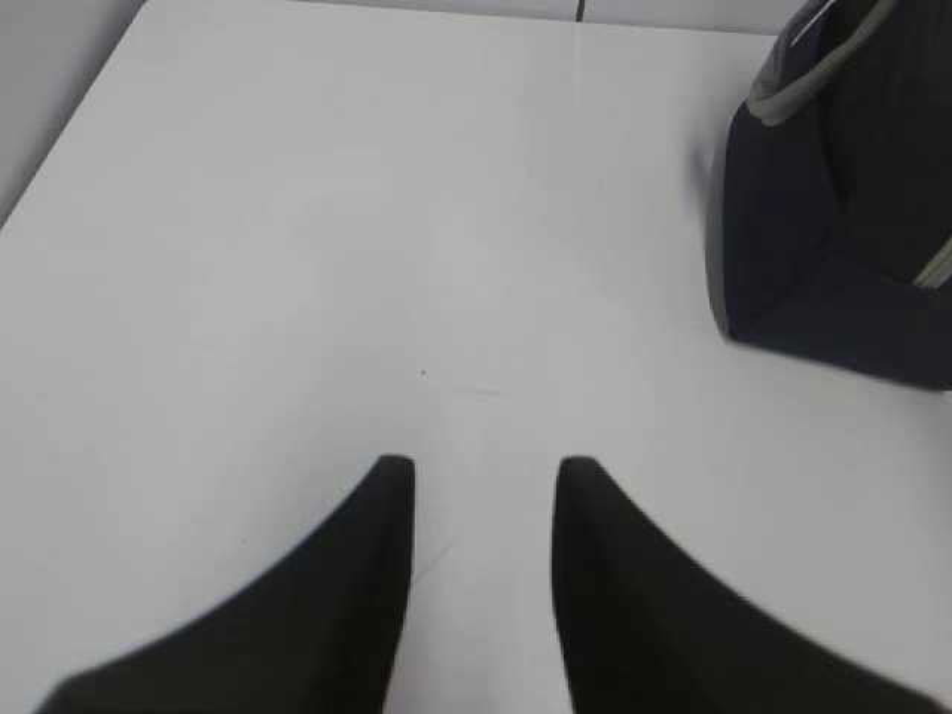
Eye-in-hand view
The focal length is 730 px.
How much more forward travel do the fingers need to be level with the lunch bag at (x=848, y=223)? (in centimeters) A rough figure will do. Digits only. 27
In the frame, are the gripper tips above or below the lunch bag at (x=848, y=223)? below
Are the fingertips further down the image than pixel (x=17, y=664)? no
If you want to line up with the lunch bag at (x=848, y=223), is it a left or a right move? right
